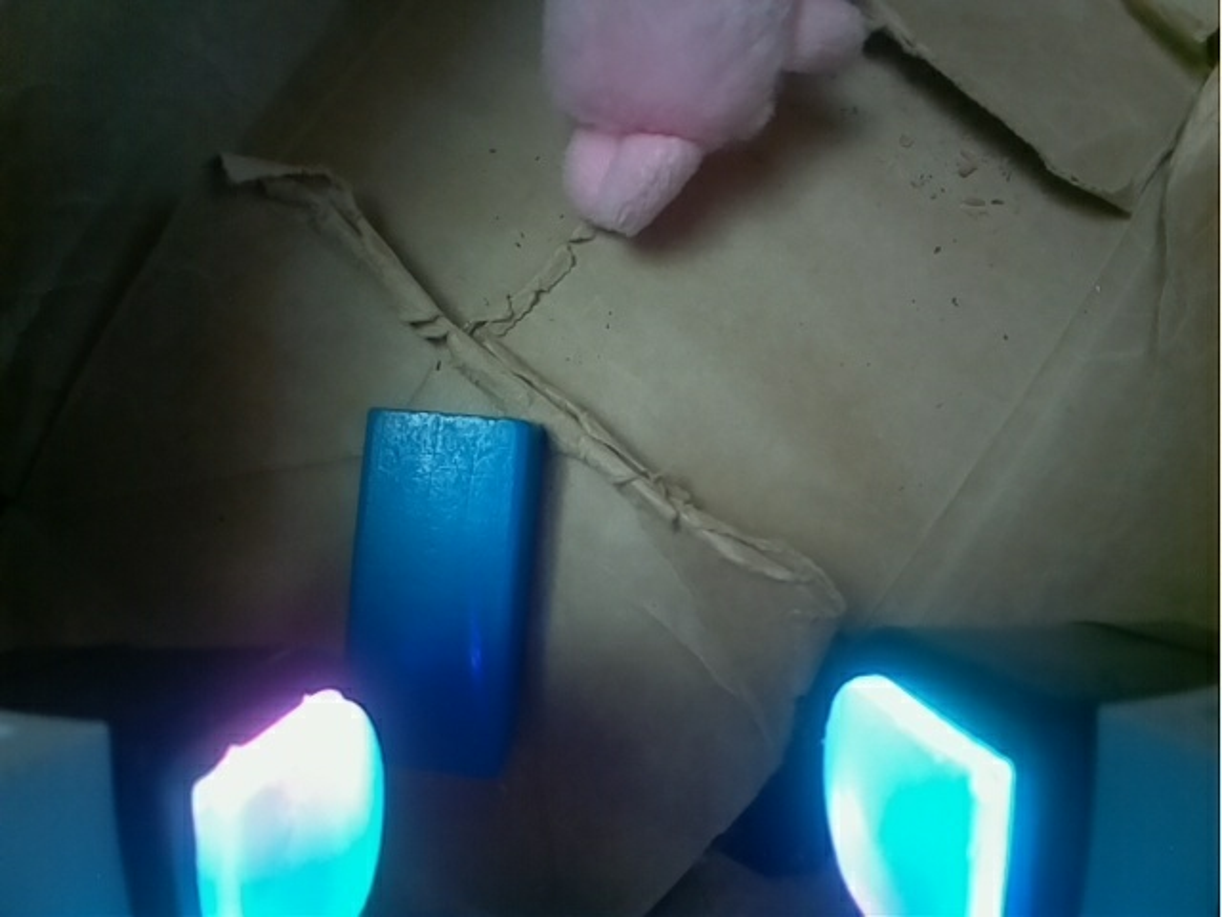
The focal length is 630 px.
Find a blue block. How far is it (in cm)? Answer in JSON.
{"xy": [447, 524], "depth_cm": 11.8}
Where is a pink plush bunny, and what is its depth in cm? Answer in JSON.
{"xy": [663, 81], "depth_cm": 10.3}
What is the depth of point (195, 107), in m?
0.13
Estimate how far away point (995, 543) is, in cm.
11.9
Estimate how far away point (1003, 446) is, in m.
0.12
